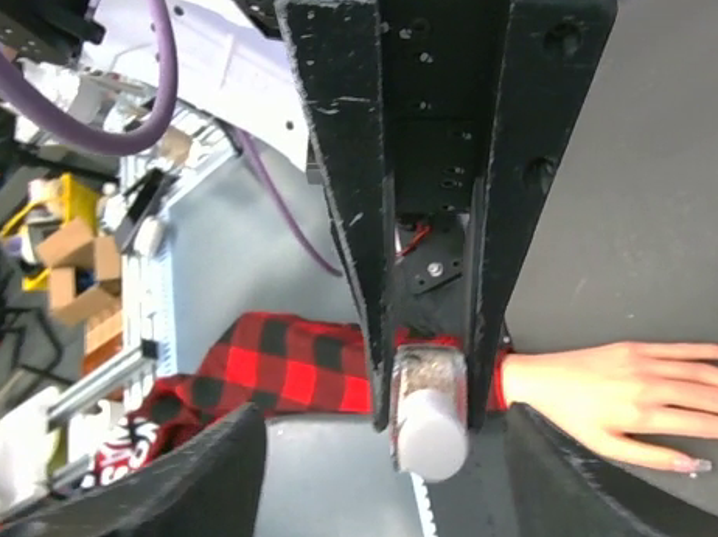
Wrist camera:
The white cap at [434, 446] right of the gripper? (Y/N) Y
